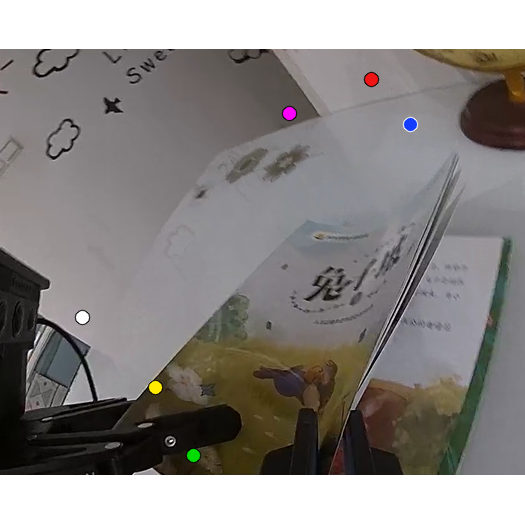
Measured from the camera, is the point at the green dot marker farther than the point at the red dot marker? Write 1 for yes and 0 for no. 0
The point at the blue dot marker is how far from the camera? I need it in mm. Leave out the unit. 375
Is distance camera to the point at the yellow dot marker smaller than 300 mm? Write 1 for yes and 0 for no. 1
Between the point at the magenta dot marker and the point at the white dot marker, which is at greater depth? point at the magenta dot marker
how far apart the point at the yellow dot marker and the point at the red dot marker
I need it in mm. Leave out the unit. 460
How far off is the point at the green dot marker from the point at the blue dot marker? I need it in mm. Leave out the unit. 394
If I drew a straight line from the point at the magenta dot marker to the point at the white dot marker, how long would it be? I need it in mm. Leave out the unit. 1609
